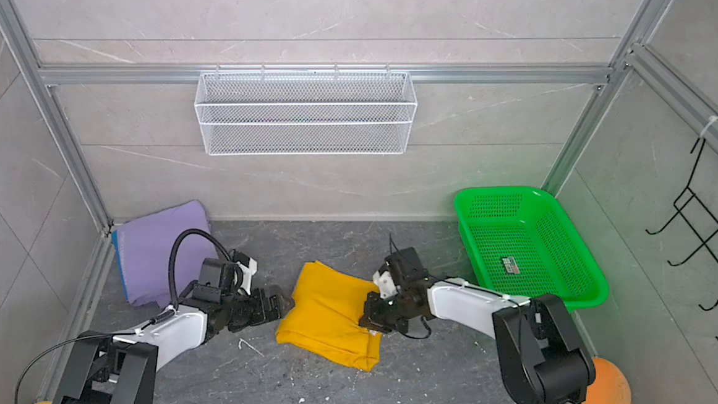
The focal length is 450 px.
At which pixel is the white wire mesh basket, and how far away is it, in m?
(233, 118), 0.900 m
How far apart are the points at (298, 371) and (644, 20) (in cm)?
95.4
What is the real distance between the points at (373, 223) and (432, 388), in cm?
47.8
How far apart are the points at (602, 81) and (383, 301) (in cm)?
65.6
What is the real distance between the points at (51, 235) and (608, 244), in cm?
124.4
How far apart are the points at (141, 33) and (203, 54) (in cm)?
12.2
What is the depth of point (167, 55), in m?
0.914
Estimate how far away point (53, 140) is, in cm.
102.6
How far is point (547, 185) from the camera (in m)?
1.169
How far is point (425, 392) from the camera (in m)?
0.925
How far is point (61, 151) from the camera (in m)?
1.054
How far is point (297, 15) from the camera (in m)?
0.855
